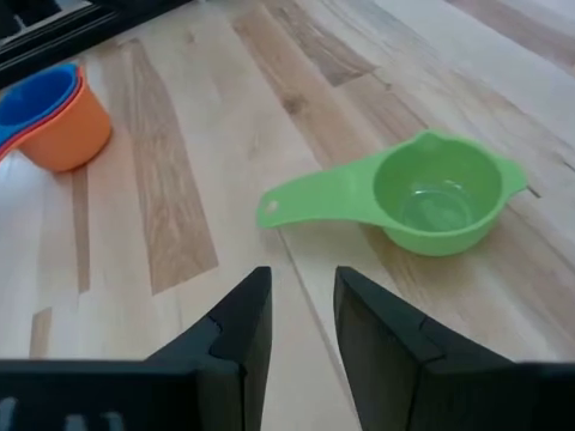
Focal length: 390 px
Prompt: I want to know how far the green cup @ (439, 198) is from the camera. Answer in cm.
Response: 22.6 centimeters

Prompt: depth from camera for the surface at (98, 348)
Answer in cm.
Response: 22.5 centimeters

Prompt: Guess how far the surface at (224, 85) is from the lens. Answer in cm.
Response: 36.3 centimeters

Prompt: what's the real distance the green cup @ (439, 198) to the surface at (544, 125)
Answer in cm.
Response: 9.0 centimeters

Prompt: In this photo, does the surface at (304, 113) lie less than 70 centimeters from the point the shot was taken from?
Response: Yes

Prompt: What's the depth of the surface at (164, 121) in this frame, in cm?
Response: 35.2 centimeters

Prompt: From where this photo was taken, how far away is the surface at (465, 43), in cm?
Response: 31.4 centimeters

